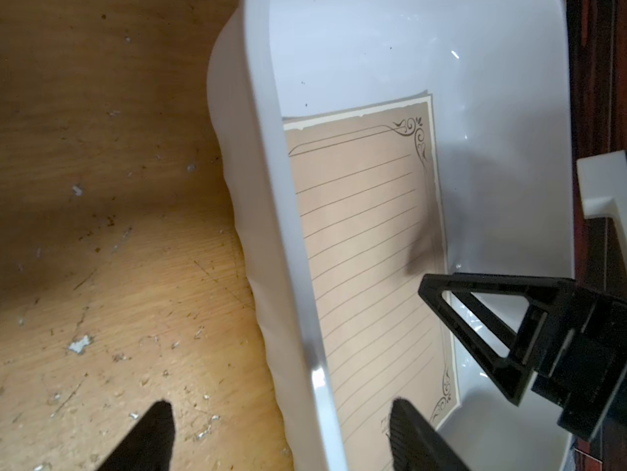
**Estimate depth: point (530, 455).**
about 280 mm

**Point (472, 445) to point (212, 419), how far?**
about 233 mm

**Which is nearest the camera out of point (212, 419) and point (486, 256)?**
point (212, 419)

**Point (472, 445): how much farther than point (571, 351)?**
about 102 mm

